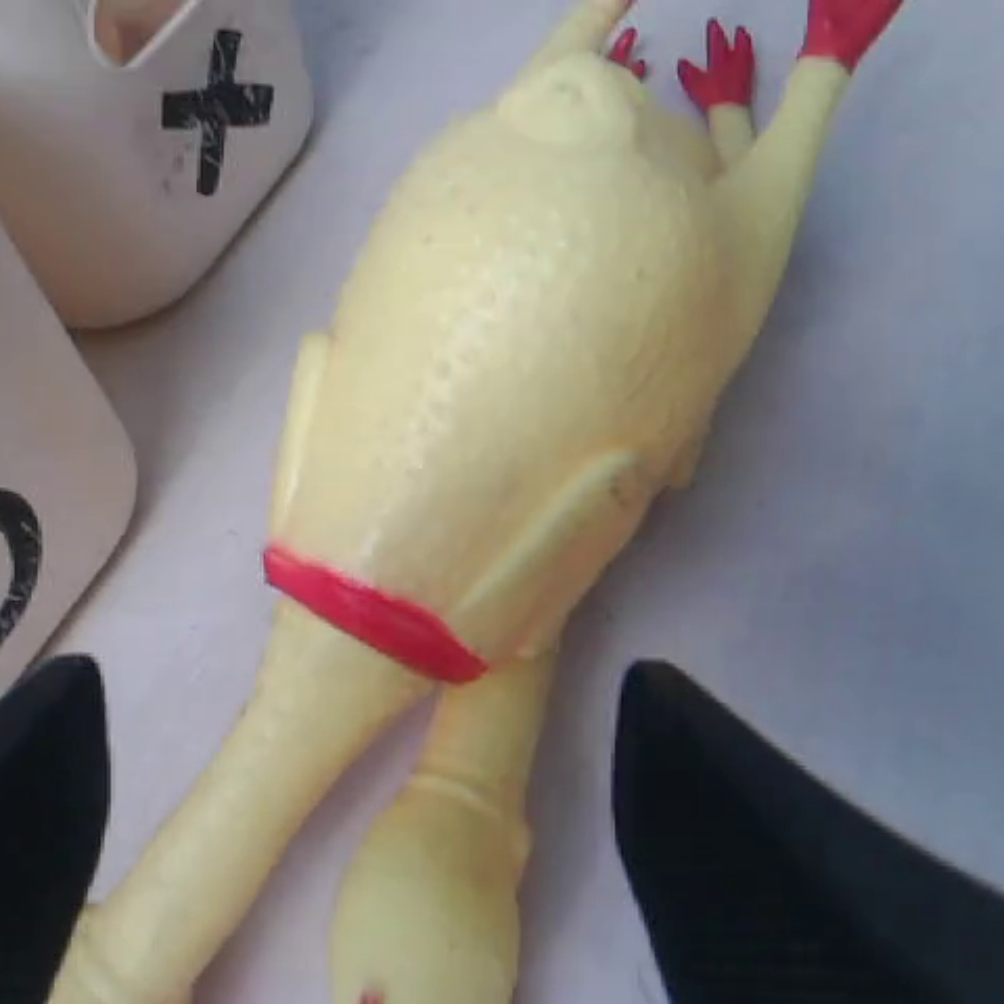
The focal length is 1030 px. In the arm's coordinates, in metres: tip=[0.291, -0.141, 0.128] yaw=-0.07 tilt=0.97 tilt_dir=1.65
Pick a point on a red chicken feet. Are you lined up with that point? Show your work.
Red chicken feet: pixel (724, 82)
Spot straight below the gripper: (468, 899)
Offset right in the image ≈ 0.105 m
Offset up in the image ≈ 0.283 m
Image right, in the arm's axes = (cos(yaw), sin(yaw)) = (cos(-0.07), sin(-0.07)) = (0.998, -0.070)
Image up, in the arm's axes = (-sin(yaw), cos(yaw)) = (0.070, 0.998)
Move = offset right × image right + offset up × image up = 0.105 × (0.998, -0.070) + 0.283 × (0.070, 0.998) = (0.125, 0.275) m
Goal = tip + move = (0.291, -0.141) + (0.125, 0.275) = (0.416, 0.134) m
Distance to move = √(0.125² + 0.275²) = 0.302 m
Lined up (within 0.02 m)? 0.302 ≥ 0.02, so no
